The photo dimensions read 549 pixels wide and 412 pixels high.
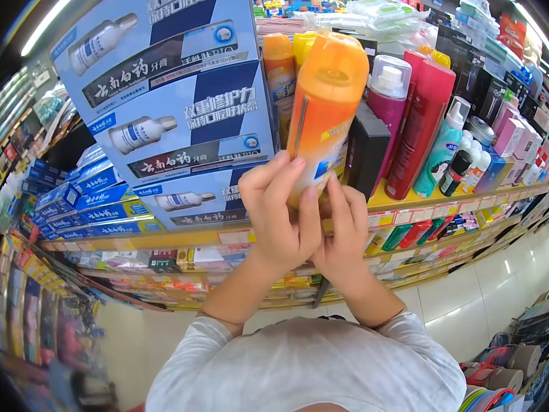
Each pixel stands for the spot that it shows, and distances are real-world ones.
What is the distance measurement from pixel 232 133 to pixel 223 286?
24.1 centimetres

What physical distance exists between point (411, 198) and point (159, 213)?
0.48m

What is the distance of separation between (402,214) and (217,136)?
35.9 centimetres

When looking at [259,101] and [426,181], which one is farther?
[426,181]

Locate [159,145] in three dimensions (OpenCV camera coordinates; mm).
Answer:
(-146, -77, 228)

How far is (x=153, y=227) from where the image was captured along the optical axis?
1.209ft

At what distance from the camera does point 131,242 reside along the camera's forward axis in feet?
1.32

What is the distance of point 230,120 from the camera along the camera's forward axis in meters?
0.22

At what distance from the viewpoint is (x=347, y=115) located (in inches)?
5.93

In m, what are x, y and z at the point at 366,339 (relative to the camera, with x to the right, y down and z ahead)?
(0.138, 0.201, 0.248)

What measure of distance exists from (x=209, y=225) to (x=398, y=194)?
35.9cm

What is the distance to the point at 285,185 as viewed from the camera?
17.0 cm

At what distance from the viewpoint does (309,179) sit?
205 millimetres

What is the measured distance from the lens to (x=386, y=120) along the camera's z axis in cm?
23.3

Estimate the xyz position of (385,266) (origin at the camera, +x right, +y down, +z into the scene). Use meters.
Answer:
(0.436, 0.238, 0.725)

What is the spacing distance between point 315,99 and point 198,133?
0.486 ft

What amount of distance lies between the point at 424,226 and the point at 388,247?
0.14 meters

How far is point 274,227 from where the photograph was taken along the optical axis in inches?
7.43

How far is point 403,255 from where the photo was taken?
57.8 centimetres
